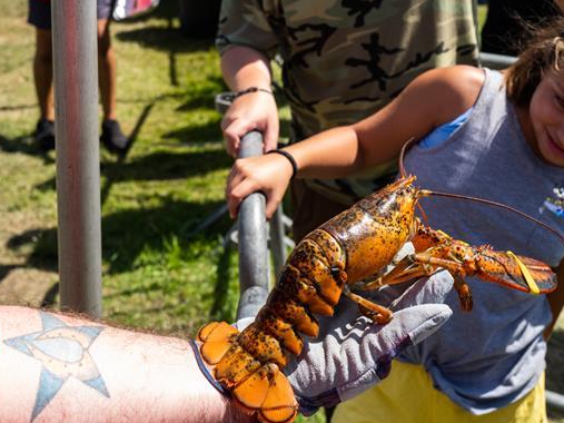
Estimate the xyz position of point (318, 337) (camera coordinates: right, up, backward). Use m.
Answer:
(0.07, -0.23, -1.57)

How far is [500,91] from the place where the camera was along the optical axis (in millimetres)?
2176

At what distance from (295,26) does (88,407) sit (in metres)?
1.53

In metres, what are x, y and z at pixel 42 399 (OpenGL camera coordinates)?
(-0.36, -0.28, -1.37)

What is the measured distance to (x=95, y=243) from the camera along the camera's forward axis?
6.20 ft

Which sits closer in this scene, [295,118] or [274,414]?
[274,414]

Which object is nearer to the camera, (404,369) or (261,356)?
(261,356)

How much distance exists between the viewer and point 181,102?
7791mm

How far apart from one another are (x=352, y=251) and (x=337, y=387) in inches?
9.3

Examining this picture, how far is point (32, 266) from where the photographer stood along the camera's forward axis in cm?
515

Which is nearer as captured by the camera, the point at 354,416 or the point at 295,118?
the point at 354,416

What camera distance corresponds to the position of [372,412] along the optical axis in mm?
2203

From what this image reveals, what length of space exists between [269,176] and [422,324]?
0.55m

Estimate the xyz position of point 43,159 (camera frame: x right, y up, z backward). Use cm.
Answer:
(-175, 39, -660)

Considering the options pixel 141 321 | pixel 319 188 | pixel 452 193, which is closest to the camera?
pixel 452 193

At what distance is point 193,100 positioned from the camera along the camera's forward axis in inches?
308

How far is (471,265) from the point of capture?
1623 millimetres

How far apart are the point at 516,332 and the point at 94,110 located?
3.74ft

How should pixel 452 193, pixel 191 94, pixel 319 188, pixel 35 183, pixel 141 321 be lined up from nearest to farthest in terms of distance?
pixel 452 193
pixel 319 188
pixel 141 321
pixel 35 183
pixel 191 94

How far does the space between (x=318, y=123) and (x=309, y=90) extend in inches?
4.3

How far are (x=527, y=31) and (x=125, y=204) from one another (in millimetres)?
3811

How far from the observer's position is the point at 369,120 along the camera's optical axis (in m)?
2.27

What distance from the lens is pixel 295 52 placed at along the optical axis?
2680mm
